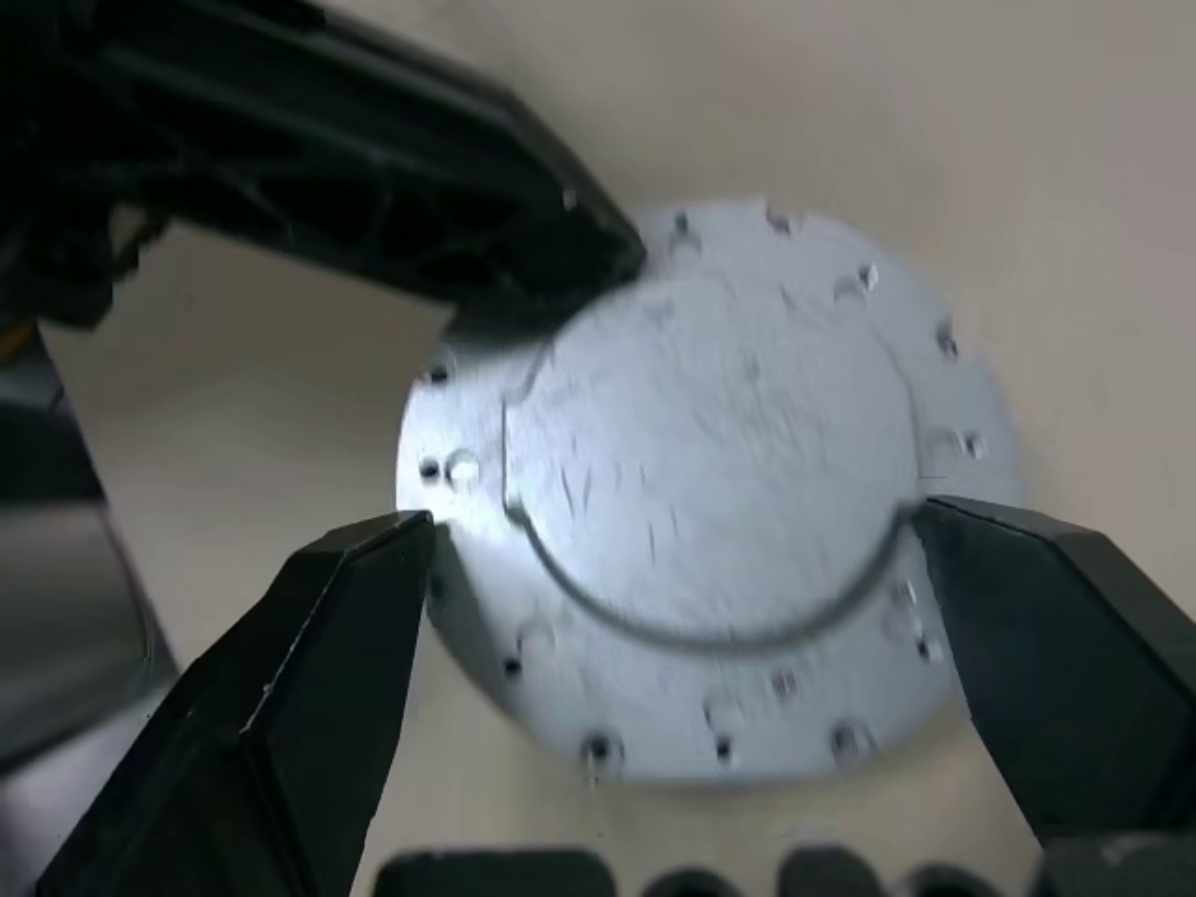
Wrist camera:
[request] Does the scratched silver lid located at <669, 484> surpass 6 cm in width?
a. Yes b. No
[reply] a. Yes
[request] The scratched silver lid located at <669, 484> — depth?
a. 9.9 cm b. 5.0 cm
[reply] a. 9.9 cm
